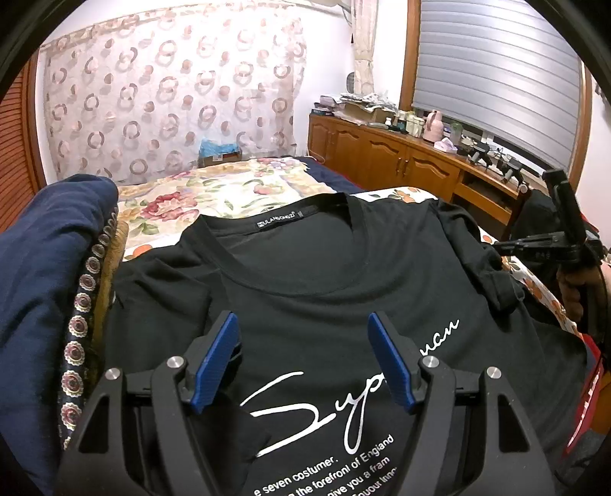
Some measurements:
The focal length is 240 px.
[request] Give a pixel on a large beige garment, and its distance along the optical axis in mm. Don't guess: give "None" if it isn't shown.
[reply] None
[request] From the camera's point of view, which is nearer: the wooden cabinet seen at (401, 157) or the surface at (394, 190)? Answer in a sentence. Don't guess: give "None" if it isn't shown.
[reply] The nearer one is the surface at (394, 190).
